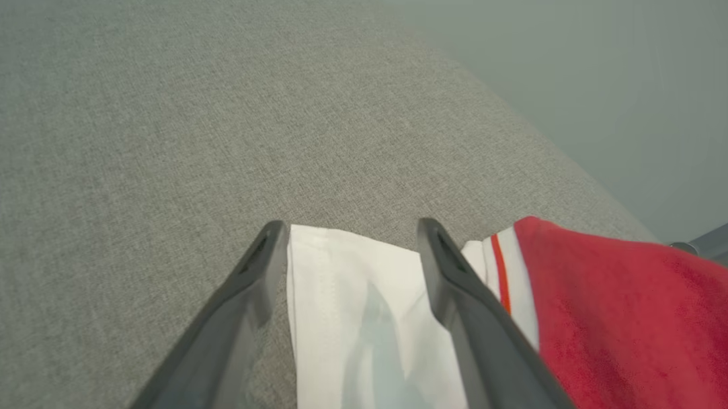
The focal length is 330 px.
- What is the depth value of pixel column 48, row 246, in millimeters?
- 134mm
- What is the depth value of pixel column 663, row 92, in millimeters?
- 429mm
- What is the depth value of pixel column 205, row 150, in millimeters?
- 179mm
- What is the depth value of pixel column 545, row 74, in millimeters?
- 512mm
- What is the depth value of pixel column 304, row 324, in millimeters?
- 139mm
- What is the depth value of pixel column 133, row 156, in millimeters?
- 167mm
